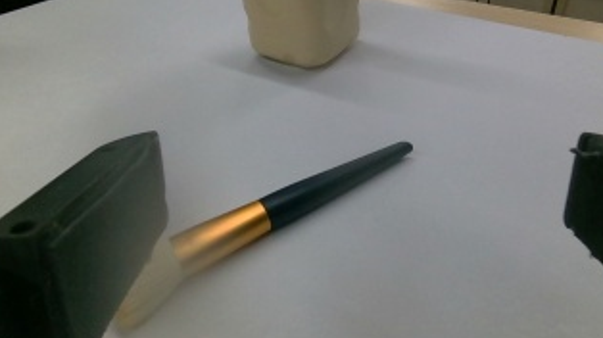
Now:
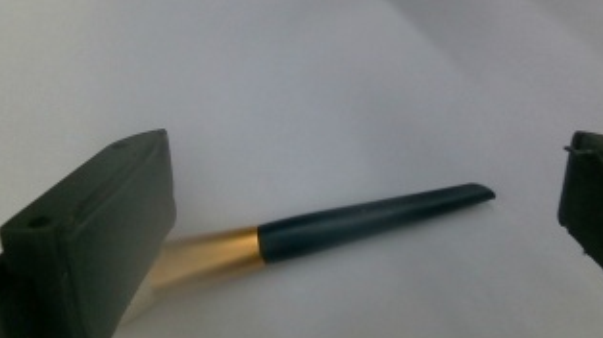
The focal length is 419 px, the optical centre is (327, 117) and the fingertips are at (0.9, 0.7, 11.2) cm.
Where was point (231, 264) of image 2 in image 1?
[242, 227]
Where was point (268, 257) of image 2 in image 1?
[273, 213]
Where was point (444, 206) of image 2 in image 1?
[384, 159]
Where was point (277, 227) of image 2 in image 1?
[276, 194]
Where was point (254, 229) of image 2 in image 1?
[255, 202]
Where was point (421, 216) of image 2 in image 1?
[372, 172]
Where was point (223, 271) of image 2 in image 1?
[236, 237]
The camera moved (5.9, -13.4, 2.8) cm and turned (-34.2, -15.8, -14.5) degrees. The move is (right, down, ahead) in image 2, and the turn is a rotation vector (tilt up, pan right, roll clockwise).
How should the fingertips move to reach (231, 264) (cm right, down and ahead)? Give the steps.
In image 1: (242, 227)
Lens distortion: small
With the camera's turn undone = (242, 227) rotated by (34.2, 15.8, 14.5) degrees = (368, -40)
Shift in y = -40 - 264 = -304 px
Pixels from centre = -40 - 117 = -157 px
Depth = (focal length × move down - pixels from centre × move ahead) / shift = (419 × (-13.4) - (-157) × 2.8) / (-304) = (-5614.6 - (-439.6)) / (-304) = -5175 / (-304) = 17.0 cm
Right of the camera = (x - centre x) × depth / focal length = (231 - 327) × 17.0 / 419 = -3.9 cm
Down from the camera = (y - centre y) × depth / focal length = (264 - 117) × 17.0 / 419 = 6.0 cm
Offset = (right, down, depth) - fingertips = (-3.9, 6.0, 17.0) - (0.9, 0.7, 11.2) = (-4.8, 5.3, 5.8) cm
Is that point where the fingertips would close? no
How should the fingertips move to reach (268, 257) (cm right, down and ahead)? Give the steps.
In image 1: (273, 213)
Lens distortion: small
With the camera's turn undone = (273, 213) rotated by (34.2, 15.8, 14.5) degrees = (402, -47)
Shift in y = -47 - 257 = -304 px
Pixels from centre = -47 - 117 = -164 px
Depth = (focal length × move down - pixels from centre × move ahead) / shift = (419 × (-13.4) - (-164) × 2.8) / (-304) = (-5614.6 - (-459.2)) / (-304) = -5155.4 / (-304) = 17.0 cm
Right of the camera = (x - centre x) × depth / focal length = (268 - 327) × 17.0 / 419 = -2.4 cm
Down from the camera = (y - centre y) × depth / focal length = (257 - 117) × 17.0 / 419 = 5.7 cm
Offset = (right, down, depth) - fingertips = (-2.4, 5.7, 17.0) - (0.9, 0.7, 11.2) = (-3.3, 5.0, 5.8) cm
Is that point where the fingertips would close? no
